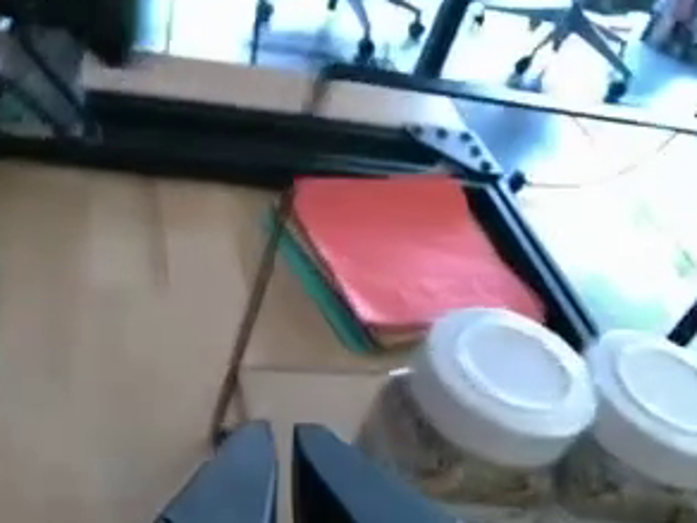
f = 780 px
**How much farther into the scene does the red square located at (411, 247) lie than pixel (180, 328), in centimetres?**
9.5 centimeters

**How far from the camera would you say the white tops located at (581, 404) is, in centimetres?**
20.0 centimeters

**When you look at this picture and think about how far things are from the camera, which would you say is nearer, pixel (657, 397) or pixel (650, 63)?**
pixel (657, 397)

